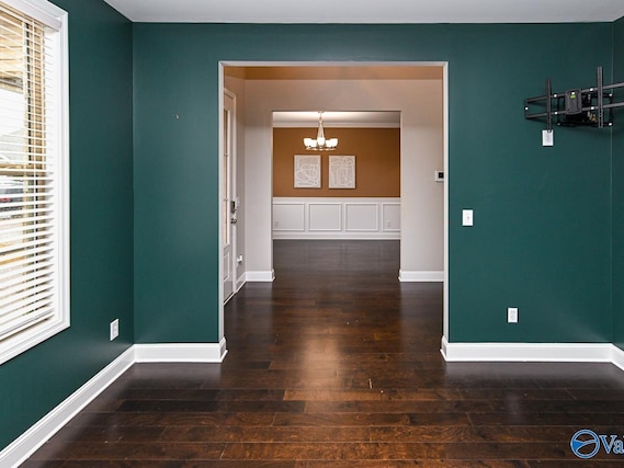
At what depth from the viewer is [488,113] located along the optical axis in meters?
3.71

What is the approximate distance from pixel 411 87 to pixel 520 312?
391 cm

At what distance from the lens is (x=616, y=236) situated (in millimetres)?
3630

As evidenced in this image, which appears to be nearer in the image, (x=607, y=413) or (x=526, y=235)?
(x=607, y=413)

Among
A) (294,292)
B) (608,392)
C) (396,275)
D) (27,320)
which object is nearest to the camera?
(27,320)

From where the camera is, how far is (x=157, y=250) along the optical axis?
12.5 feet

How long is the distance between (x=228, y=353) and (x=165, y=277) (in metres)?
0.75

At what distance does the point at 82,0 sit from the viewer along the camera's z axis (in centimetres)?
299

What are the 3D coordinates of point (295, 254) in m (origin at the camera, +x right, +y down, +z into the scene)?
(-0.30, 0.39, 9.69)

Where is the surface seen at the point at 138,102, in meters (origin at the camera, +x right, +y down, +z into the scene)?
(-1.23, -0.93, 3.75)

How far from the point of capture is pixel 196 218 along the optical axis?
3793 millimetres

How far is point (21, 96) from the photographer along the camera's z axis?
2535 millimetres

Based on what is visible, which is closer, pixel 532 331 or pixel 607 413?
pixel 607 413

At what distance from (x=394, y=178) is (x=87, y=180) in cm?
989

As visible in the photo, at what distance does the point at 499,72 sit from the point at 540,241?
4.08ft

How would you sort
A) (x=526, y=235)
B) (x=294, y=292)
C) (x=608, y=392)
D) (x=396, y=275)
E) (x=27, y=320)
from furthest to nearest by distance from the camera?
1. (x=396, y=275)
2. (x=294, y=292)
3. (x=526, y=235)
4. (x=608, y=392)
5. (x=27, y=320)

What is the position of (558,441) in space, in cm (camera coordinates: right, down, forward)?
(120, 101, 252)

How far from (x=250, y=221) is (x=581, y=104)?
14.7 feet

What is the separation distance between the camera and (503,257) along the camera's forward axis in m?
3.76

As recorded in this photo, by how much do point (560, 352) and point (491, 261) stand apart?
32.5 inches

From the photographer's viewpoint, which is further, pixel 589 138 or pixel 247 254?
pixel 247 254

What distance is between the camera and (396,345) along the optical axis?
4131 mm

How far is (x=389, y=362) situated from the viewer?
374cm
